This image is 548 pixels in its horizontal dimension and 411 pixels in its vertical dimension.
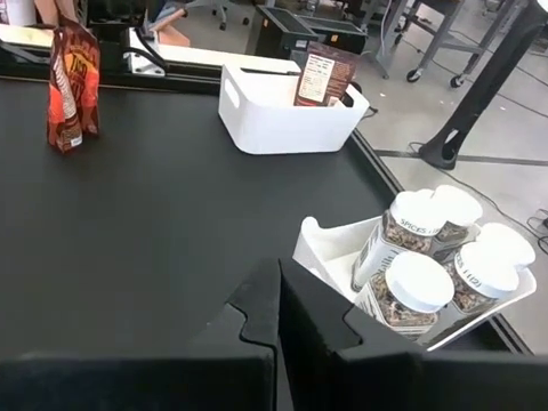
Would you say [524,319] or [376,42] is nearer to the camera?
[524,319]

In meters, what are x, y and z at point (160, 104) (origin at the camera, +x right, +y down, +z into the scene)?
(-0.174, -0.154, 0.553)

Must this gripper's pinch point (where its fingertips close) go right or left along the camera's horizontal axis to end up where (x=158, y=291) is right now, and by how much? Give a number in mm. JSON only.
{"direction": "left", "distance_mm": 106}

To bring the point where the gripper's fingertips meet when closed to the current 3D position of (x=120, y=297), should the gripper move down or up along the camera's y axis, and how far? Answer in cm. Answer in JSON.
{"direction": "down", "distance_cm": 6.1}

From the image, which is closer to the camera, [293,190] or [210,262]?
[210,262]

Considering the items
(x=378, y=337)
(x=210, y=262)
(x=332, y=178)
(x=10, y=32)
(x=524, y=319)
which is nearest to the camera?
(x=378, y=337)

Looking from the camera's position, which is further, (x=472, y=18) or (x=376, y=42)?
(x=472, y=18)

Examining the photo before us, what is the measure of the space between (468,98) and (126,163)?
2.235 meters

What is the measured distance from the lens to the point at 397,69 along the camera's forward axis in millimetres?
3578

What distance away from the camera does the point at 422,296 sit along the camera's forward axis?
10.32 inches

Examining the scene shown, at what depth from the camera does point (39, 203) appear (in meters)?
0.355

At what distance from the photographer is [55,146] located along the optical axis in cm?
41.8

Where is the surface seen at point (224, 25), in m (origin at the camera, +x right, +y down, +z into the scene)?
(-0.476, -1.706, 3.484)

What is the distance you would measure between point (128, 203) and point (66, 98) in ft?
0.431

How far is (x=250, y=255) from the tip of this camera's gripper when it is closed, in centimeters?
28.2

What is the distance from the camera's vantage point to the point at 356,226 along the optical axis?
1.257 ft

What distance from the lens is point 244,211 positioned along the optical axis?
43.4 centimetres

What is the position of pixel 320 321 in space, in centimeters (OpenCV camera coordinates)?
(0.8, 2.1, 6.8)

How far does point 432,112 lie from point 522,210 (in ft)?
3.614

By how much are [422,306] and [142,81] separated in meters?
0.510

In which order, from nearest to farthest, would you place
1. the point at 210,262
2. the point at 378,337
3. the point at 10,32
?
the point at 378,337 → the point at 210,262 → the point at 10,32

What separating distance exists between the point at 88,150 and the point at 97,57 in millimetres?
108

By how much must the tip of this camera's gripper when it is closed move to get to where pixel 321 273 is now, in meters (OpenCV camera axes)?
(0.036, 0.036, 0.194)

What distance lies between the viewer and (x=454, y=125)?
227.2cm

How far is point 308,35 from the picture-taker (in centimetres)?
230.0

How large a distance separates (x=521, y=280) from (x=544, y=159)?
301.5 centimetres

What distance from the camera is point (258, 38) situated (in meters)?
2.369
